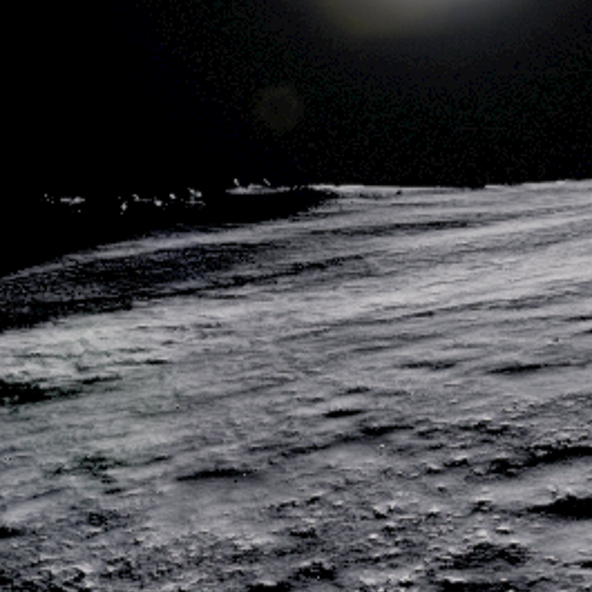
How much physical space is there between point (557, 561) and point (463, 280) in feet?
58.1

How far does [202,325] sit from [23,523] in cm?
1656

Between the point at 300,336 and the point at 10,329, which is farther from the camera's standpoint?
the point at 10,329

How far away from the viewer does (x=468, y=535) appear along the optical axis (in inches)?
216

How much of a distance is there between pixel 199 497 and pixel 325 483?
1320 mm

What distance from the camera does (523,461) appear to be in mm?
6532

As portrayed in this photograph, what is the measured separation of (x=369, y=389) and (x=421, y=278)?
15.9m

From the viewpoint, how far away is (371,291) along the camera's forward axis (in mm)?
24886

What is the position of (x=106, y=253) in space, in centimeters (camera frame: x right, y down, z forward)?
(-1567, -361, 5761)

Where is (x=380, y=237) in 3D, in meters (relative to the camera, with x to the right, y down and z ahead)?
(5.30, -3.97, 46.68)

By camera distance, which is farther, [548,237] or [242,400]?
[548,237]

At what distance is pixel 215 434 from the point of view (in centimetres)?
973

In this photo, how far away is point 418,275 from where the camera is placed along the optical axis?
1039 inches

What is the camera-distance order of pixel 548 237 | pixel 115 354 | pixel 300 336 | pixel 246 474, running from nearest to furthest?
pixel 246 474, pixel 300 336, pixel 115 354, pixel 548 237

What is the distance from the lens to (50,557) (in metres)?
6.94

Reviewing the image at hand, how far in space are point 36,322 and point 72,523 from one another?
2980cm

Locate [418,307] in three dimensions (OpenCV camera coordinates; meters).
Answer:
(2.90, 0.15, 17.95)

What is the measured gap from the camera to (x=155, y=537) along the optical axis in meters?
6.75

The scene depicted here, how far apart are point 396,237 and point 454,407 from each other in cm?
3746

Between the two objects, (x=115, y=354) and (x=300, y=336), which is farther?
(x=115, y=354)

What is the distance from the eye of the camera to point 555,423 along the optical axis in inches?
286

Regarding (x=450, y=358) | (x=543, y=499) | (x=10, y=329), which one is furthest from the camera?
(x=10, y=329)

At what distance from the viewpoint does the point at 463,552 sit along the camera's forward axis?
525cm
